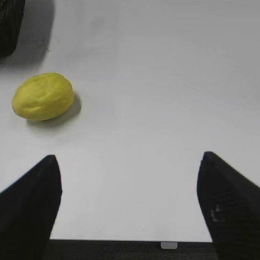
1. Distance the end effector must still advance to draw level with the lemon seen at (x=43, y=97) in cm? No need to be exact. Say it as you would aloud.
twenty-three centimetres
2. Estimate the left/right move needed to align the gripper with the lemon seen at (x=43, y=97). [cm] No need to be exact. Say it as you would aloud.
eleven centimetres to the left
